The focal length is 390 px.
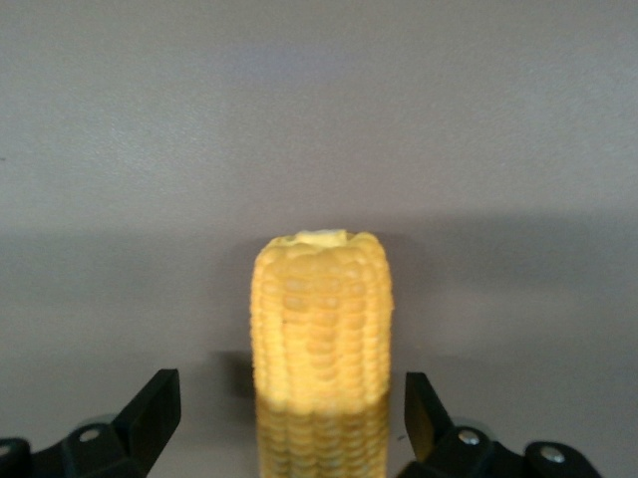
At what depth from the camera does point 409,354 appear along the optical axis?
0.537 ft

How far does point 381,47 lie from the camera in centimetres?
14.8

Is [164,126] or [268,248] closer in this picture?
[268,248]

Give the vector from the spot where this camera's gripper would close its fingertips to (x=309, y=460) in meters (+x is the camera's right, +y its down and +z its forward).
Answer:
(0.007, 0.012, -0.039)

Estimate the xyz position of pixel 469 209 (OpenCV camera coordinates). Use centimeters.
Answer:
(5.9, -1.2, 15.4)

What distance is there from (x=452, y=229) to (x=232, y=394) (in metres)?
0.119

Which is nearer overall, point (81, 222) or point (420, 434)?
point (420, 434)

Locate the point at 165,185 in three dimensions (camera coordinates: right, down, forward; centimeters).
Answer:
(-6.5, -2.3, 16.0)

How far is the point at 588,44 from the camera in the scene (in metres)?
0.143

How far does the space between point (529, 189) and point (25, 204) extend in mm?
211

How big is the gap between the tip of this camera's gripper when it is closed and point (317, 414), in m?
0.043

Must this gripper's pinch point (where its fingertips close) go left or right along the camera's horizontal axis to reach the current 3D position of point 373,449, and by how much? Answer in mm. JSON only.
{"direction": "right", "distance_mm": 28}

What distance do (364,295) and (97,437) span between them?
0.085 meters

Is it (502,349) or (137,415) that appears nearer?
(137,415)

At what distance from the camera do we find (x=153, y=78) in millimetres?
155

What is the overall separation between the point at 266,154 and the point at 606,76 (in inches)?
5.24

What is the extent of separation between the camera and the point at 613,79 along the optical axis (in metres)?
0.144

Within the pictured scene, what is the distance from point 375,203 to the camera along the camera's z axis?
0.156 m

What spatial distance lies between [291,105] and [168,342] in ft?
0.376

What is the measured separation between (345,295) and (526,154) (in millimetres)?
94

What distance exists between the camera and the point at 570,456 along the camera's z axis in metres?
0.094

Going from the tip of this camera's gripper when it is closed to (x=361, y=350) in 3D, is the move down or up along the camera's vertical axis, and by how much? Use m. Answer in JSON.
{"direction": "up", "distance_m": 0.025}

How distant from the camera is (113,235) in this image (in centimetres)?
16.5

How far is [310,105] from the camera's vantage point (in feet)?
0.500

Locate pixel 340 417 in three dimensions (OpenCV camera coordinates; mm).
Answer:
(6, 57, 123)
